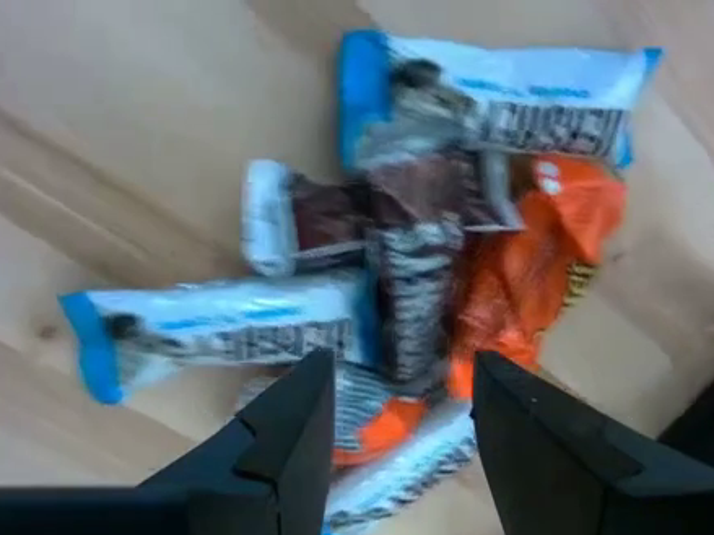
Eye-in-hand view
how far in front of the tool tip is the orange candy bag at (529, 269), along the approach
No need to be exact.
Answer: 0.05 m more.
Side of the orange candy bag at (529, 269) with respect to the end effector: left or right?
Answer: Right for the orange candy bag at (529, 269).
